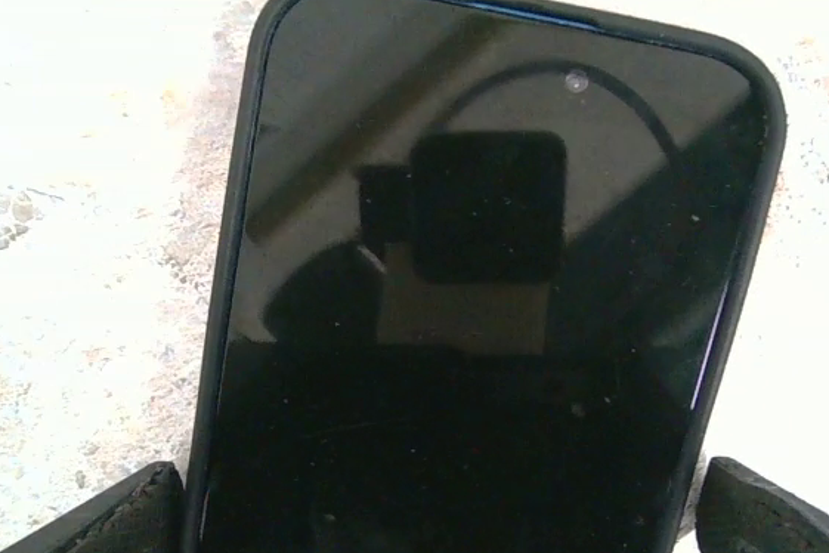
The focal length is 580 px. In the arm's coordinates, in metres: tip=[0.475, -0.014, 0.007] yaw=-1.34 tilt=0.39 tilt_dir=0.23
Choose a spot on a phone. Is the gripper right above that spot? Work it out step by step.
Phone: pixel (464, 306)
Going straight down, the gripper lands at: (440, 493)
Error right in the image ≈ 0.003 m
Error up in the image ≈ 0.032 m
Image right, in the arm's axes = (cos(yaw), sin(yaw)) = (cos(-1.34), sin(-1.34)) = (0.229, -0.973)
Image up, in the arm's axes = (-sin(yaw), cos(yaw)) = (0.973, 0.229)
Move = error right × image right + error up × image up = 0.003 × (0.229, -0.973) + 0.032 × (0.973, 0.229) = (0.032, 0.004) m
New position = tip + move = (0.475, -0.014) + (0.032, 0.004) = (0.507, -0.010) m
Length of the move = √(0.032² + 0.004²) = 0.032 m
Lined up (within 0.02 m)? 0.032 ≥ 0.02, so no
